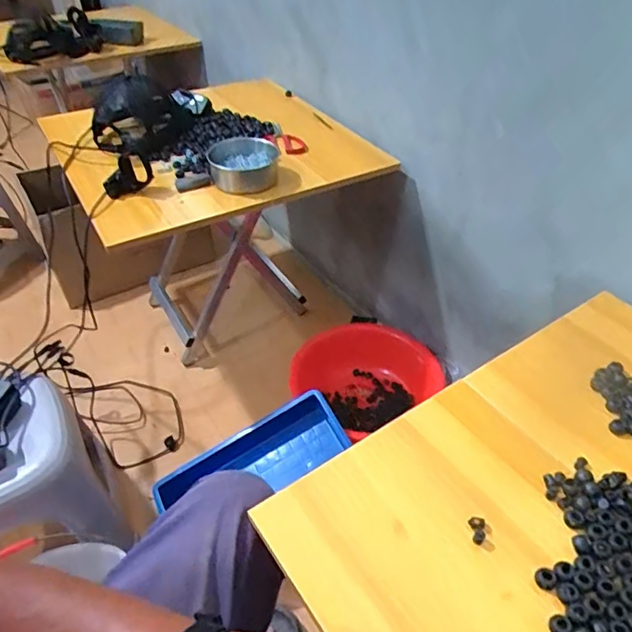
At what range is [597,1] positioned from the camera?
65.7cm

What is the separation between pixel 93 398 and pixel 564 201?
104.8 cm

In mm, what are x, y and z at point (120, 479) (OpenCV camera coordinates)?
(-395, 331, 1055)

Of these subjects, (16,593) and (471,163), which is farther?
(471,163)

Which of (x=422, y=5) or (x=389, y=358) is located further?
(x=389, y=358)

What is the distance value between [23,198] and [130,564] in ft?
4.344

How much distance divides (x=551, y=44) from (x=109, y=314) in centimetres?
120.4

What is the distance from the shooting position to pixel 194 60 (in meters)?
1.932

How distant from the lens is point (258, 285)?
1647 millimetres

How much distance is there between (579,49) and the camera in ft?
2.308

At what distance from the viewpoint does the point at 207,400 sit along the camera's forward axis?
121.5 centimetres

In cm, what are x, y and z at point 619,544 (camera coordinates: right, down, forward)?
(26.8, 20.2, 46.1)

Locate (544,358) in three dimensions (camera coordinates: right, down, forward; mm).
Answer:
(274, 51, 627)

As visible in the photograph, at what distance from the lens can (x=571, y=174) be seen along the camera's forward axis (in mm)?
787

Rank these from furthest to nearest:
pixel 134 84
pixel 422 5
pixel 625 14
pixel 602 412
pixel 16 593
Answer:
pixel 134 84 → pixel 422 5 → pixel 625 14 → pixel 602 412 → pixel 16 593

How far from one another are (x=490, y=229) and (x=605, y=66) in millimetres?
307

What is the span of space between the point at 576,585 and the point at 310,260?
4.178 feet

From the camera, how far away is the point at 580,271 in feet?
2.685

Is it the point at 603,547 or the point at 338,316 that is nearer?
the point at 603,547

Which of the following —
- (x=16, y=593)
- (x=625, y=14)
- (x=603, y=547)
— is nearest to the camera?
(x=16, y=593)

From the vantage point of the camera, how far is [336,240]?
59.89 inches

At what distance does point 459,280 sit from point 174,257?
855 mm

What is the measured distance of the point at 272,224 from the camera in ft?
6.130
